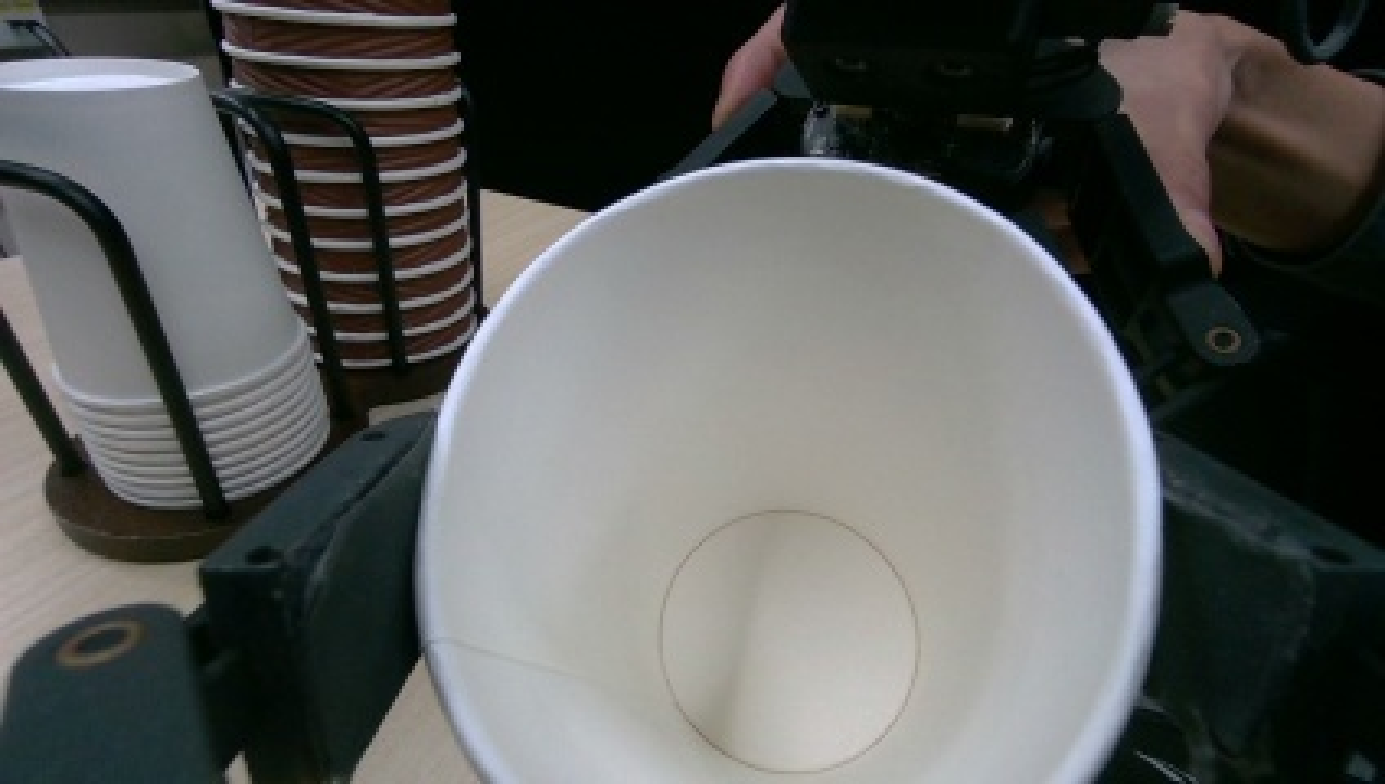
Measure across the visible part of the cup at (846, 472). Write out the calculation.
Actual size ≈ 7.4 cm
Opposite edges: (429, 472), (1157, 472)
Size in the image = 1157 − 429 = 728 px
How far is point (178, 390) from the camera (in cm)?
21.3
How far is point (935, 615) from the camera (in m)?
0.10
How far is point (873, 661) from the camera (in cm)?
11.0
